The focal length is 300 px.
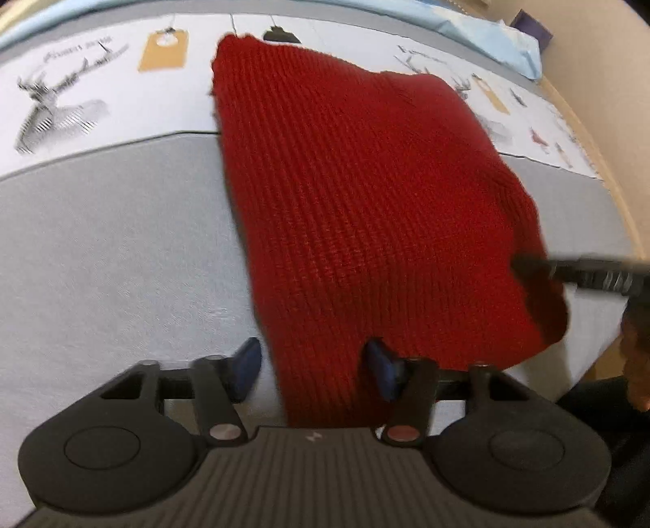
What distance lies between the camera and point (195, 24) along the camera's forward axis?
317mm

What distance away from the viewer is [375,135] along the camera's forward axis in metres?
0.195

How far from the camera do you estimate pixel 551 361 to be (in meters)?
0.273

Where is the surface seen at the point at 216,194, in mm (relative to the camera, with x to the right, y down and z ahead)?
(-81, -61, 227)

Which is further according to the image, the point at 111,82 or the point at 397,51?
the point at 397,51

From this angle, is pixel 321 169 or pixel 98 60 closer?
pixel 321 169

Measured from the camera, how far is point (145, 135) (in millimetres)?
228

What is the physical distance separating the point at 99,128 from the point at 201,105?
0.361 feet

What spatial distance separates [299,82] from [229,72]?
64 millimetres

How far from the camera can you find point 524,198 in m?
0.208

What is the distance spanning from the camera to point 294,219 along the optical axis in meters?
0.169

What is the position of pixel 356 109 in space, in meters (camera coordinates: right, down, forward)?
(0.029, -0.120, 0.201)

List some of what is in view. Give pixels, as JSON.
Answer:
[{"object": "red knit", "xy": [366, 195]}]

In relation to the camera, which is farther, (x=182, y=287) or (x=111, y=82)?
(x=111, y=82)

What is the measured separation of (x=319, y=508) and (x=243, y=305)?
0.172 metres

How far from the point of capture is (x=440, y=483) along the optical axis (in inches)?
1.70

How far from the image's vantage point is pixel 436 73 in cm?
43.6

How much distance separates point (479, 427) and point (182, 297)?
0.622ft
